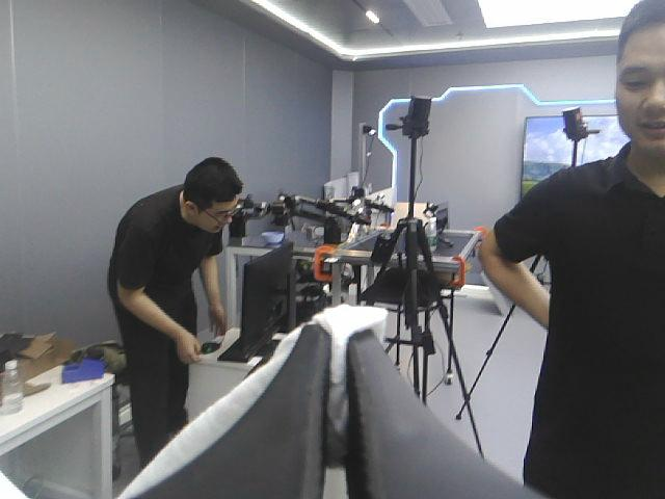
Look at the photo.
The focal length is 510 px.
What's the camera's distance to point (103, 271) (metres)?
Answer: 2.95
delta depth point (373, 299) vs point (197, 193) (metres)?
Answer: 0.92
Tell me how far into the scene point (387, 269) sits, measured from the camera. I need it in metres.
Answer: 2.65
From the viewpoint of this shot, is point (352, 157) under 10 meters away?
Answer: Yes.
